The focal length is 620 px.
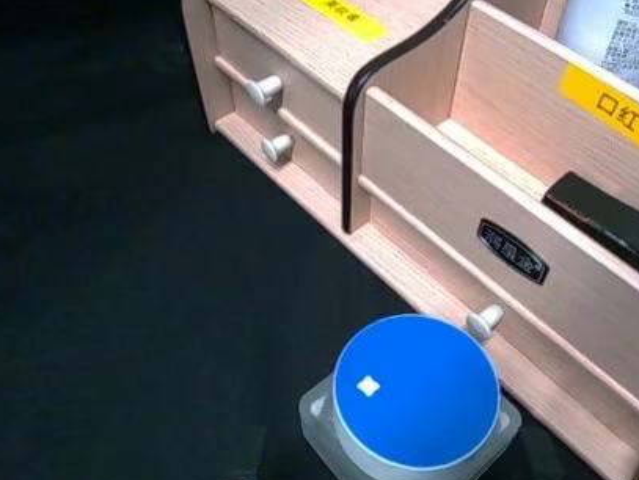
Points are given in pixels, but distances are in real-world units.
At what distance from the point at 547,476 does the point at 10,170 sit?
308 mm

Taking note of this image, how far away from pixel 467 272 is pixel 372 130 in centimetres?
6.8

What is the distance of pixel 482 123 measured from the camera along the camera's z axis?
273 mm

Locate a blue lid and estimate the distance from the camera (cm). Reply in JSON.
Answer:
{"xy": [415, 399], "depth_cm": 19.3}

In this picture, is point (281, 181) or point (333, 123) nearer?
point (333, 123)

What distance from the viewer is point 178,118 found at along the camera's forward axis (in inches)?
14.19

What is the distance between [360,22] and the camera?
274 millimetres

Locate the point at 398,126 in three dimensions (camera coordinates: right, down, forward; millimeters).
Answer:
(29, -42, 228)

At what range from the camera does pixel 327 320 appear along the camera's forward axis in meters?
0.28

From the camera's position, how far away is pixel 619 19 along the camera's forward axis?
0.21 meters

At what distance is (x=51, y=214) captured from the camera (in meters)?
0.32

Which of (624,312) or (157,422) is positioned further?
(157,422)

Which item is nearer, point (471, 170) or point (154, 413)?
point (471, 170)

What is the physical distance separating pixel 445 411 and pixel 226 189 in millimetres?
180

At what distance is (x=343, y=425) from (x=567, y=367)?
9.6 cm

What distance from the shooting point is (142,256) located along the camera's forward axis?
30.0 cm

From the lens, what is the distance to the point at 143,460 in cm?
24.1

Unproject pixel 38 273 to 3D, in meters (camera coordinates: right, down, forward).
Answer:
(-0.130, 0.016, 0.296)
